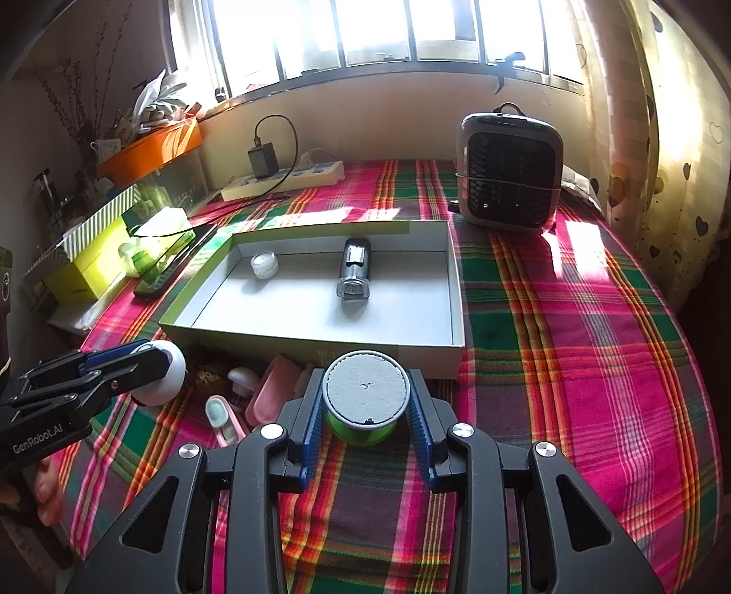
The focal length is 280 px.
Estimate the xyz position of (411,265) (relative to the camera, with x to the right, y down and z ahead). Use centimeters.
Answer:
(4.6, -3.9, 26.1)

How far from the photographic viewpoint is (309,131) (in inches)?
20.16

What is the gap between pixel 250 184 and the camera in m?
0.485

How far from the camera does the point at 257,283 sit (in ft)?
0.903

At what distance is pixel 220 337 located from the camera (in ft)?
0.605

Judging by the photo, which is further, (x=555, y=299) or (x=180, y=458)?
(x=555, y=299)

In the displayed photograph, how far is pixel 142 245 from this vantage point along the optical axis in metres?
0.338

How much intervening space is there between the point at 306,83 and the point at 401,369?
0.600 metres

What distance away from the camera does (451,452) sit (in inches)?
2.92

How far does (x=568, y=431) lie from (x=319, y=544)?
6.36 inches

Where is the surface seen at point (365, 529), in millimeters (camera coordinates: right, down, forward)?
(1, 118, 115)

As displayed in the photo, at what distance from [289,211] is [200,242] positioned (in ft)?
0.472

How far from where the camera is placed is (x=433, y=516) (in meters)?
0.115

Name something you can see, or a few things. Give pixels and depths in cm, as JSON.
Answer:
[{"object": "plaid cloth", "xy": [570, 320], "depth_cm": 18.9}]

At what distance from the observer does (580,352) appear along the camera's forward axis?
166 mm

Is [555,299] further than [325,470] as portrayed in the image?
Yes

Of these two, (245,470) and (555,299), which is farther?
(555,299)

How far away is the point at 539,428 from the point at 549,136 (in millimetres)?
259
